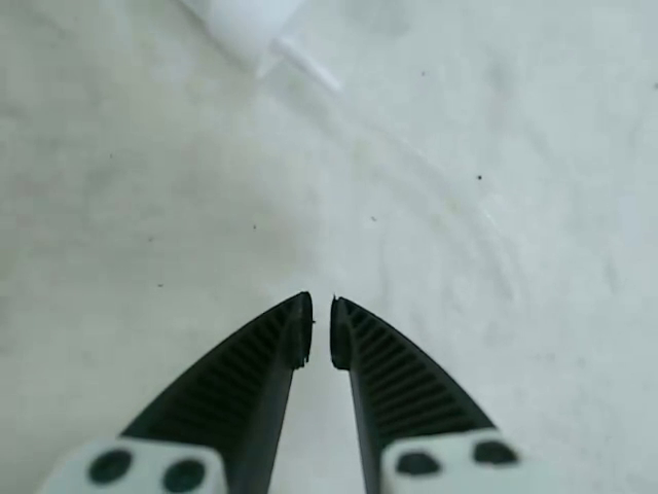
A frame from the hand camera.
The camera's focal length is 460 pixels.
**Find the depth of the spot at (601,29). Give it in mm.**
It's about 123 millimeters away.

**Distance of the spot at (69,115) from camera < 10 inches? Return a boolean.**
True

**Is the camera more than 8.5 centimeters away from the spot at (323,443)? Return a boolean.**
True

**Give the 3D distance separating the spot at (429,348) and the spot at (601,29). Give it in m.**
Just about 0.104 meters.

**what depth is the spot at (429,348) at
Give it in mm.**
153 millimeters from the camera.

